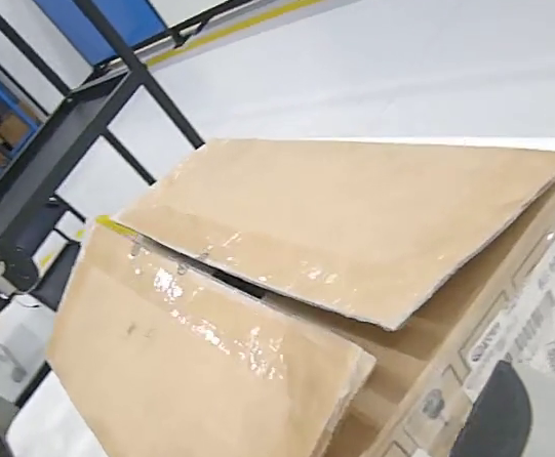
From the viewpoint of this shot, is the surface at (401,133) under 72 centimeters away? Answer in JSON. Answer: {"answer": false}
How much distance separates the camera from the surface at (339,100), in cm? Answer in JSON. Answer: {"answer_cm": 208.9}
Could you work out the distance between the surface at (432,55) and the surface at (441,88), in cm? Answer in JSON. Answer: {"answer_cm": 22.7}
